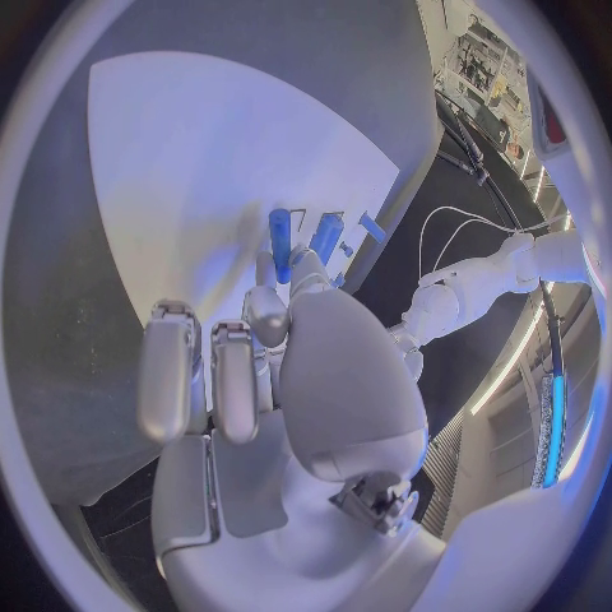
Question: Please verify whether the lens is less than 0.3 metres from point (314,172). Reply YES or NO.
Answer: YES

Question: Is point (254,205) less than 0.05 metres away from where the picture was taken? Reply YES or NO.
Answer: NO

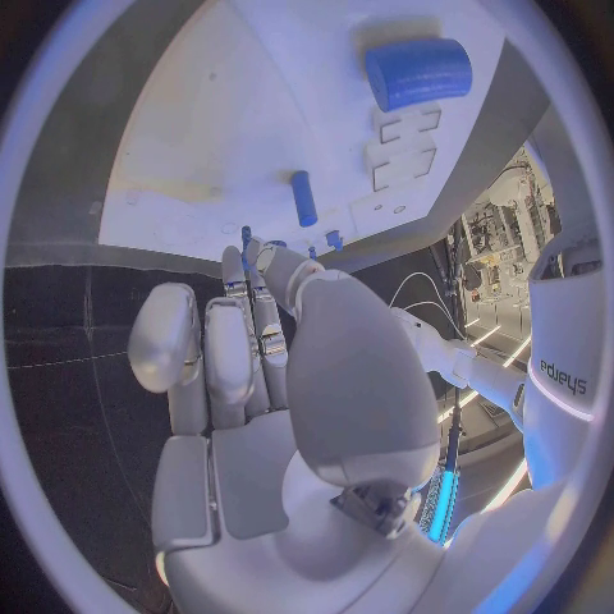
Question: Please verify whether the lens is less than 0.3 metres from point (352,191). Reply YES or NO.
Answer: YES

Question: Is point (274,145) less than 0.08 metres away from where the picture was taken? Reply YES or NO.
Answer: NO

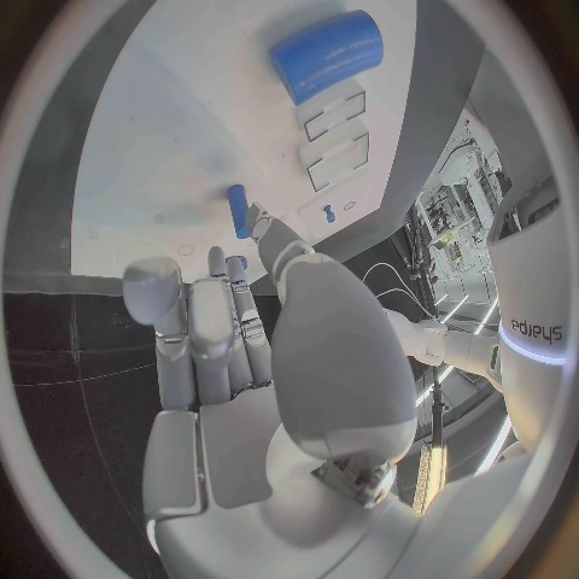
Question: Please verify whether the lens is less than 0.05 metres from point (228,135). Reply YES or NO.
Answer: NO

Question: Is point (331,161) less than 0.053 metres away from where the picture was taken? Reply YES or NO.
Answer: NO

